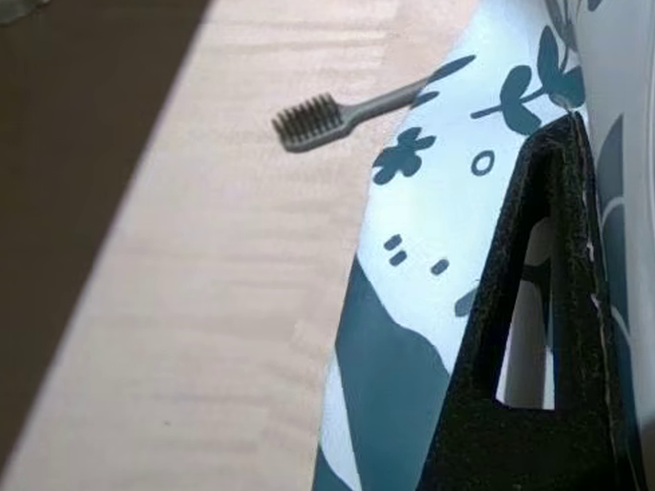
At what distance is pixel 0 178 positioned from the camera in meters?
0.354

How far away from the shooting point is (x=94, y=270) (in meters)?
0.322

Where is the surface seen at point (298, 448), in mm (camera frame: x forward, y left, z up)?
(272, 7, -60)

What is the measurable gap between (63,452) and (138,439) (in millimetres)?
24

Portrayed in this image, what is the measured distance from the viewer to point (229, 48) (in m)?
0.344

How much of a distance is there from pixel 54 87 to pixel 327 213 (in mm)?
133

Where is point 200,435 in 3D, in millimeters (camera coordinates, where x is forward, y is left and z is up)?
(285, 36, -57)

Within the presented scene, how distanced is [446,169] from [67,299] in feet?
0.685

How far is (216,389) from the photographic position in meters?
0.289

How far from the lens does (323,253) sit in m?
0.295

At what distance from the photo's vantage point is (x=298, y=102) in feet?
1.061

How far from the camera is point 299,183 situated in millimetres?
309

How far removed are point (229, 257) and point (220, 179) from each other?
0.031 metres

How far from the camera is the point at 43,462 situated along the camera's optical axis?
29.9 centimetres

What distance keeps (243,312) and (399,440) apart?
16.4 cm

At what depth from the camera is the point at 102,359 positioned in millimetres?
307

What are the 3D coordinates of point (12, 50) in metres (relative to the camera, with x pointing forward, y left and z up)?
(0.381, 0.124, 0.080)
